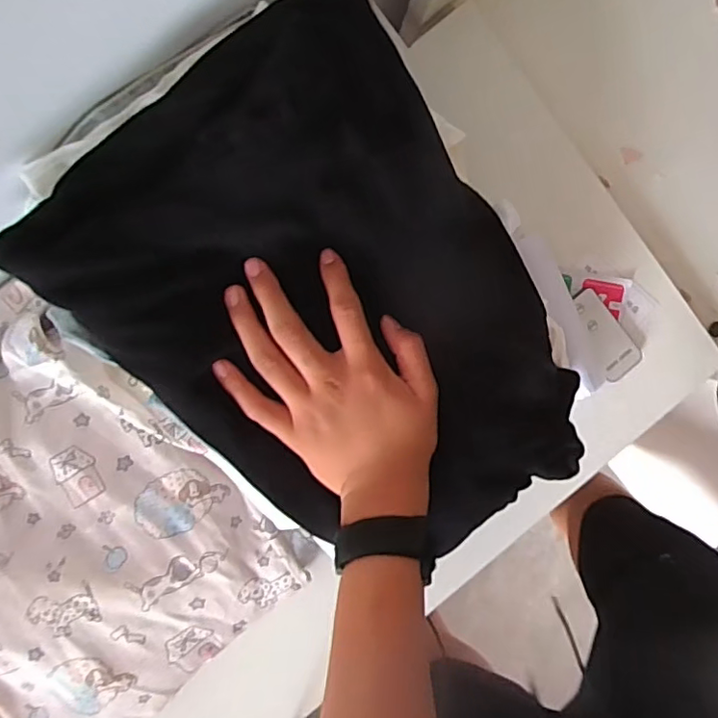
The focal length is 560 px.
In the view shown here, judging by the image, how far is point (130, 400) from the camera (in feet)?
1.372

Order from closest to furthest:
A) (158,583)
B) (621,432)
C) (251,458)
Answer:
1. (251,458)
2. (158,583)
3. (621,432)

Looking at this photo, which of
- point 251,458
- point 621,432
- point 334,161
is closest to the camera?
point 334,161

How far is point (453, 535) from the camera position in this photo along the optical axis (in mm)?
411

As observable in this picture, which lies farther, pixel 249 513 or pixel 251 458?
pixel 249 513

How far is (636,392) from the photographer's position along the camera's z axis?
50.4cm

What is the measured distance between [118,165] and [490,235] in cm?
23.4

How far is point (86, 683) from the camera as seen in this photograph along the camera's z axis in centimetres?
46.2

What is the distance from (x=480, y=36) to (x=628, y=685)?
1.802 ft

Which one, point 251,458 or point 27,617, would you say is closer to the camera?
point 251,458

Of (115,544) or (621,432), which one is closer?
(115,544)

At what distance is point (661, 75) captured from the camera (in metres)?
0.481

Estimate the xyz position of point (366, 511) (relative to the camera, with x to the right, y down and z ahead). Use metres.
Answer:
(0.005, 0.099, 0.375)

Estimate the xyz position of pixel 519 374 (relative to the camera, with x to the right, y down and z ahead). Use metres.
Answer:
(0.113, 0.010, 0.392)

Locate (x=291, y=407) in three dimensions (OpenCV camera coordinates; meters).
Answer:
(-0.043, 0.030, 0.363)

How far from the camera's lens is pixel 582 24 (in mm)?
464

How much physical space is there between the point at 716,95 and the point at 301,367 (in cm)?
46.1

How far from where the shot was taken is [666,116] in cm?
48.4

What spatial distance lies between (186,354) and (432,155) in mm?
202

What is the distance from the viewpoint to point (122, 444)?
1.453 feet

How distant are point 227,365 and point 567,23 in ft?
1.343

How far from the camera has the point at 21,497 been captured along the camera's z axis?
0.458 metres

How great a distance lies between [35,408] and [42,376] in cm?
2.6
